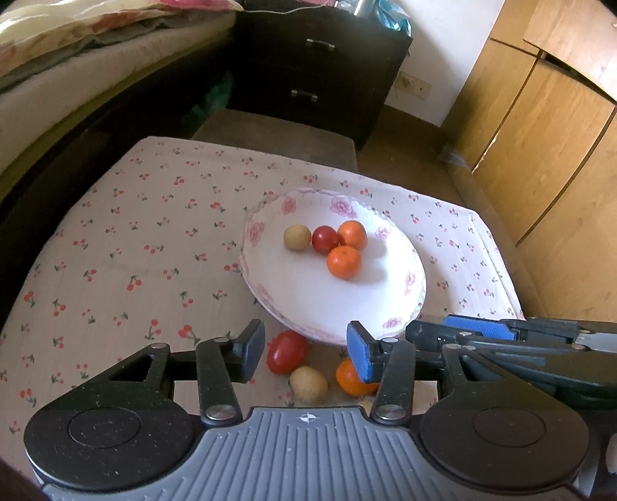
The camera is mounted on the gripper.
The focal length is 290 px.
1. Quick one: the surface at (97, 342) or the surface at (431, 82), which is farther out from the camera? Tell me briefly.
The surface at (431, 82).
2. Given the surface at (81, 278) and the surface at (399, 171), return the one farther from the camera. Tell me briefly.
The surface at (399, 171), by depth.
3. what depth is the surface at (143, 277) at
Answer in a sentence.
I'd estimate 225 mm.
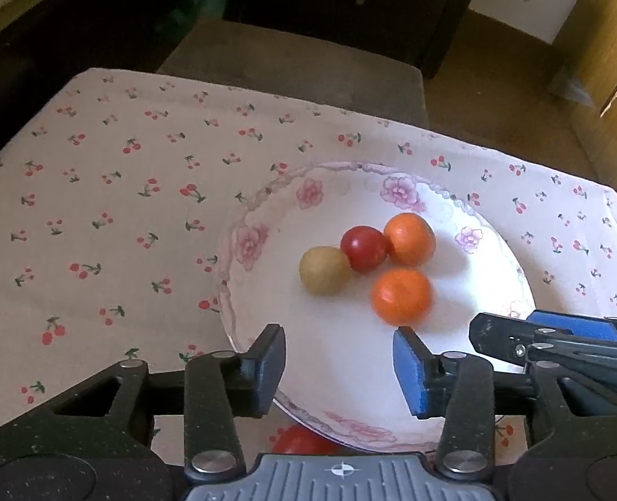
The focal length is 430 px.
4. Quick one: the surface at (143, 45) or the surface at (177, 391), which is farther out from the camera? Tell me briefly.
The surface at (143, 45).
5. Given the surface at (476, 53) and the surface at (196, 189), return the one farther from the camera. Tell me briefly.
The surface at (476, 53), by depth.
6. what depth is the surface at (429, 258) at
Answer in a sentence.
I'd estimate 251 mm.
